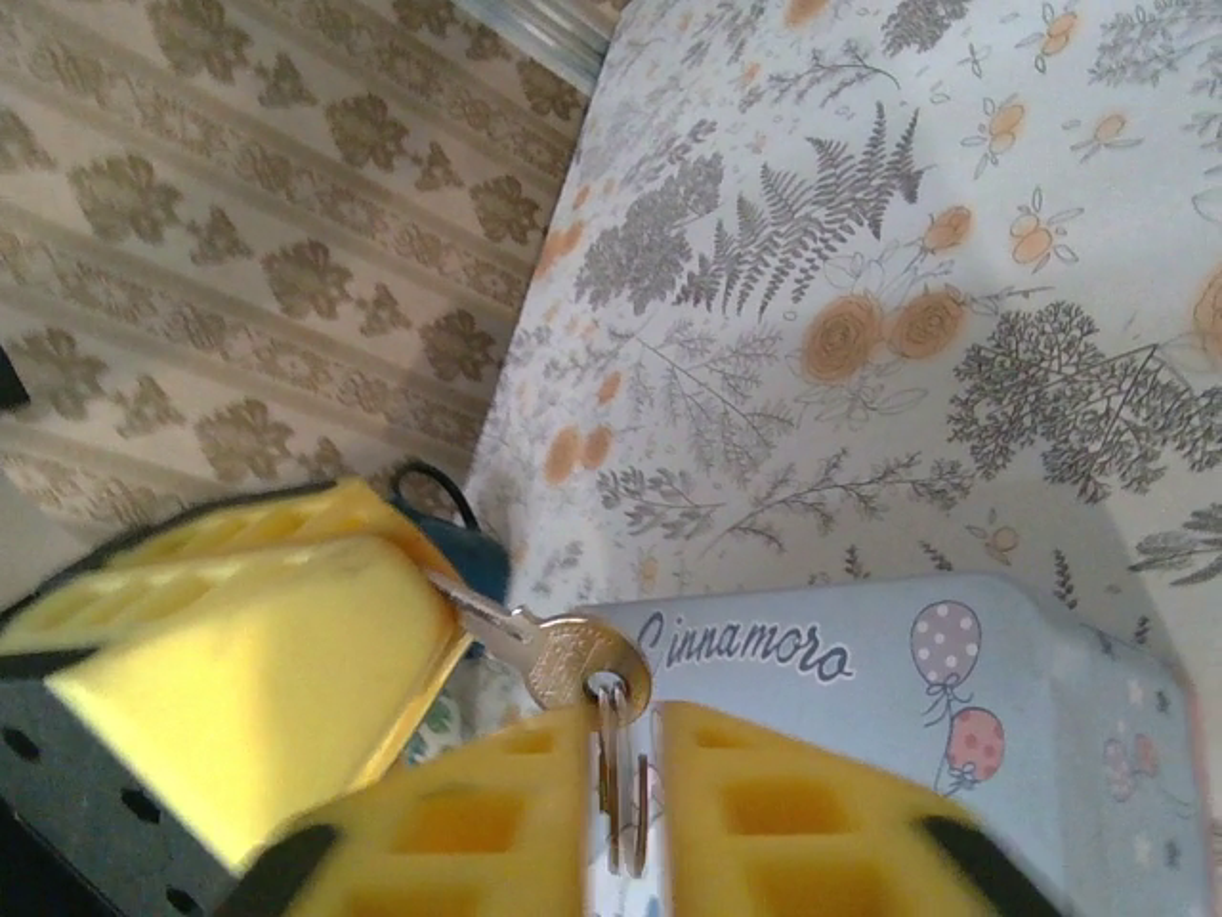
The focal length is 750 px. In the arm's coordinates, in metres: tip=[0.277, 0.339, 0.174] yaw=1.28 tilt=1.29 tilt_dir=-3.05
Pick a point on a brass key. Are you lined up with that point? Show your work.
Brass key: pixel (558, 661)
Spot straight below the gripper: (626, 742)
Offset right in the picture ≈ -0.004 m
Offset up in the picture ≈ 0.009 m
Picture right, in the arm's axes = (cos(yaw), sin(yaw)) = (cos(1.28), sin(1.28)) = (0.287, 0.958)
Picture up, in the arm's axes = (-sin(yaw), cos(yaw)) = (-0.958, 0.287)
Move = offset right × picture right + offset up × picture up = -0.004 × (0.287, 0.958) + 0.009 × (-0.958, 0.287) = (-0.010, -0.001) m
New position = tip + move = (0.277, 0.339) + (-0.010, -0.001) = (0.267, 0.338) m
Distance to move = √((-0.010)² + (-0.001)²) = 0.010 m
Lined up (within 0.02 m)? 0.010 < 0.02, so yes
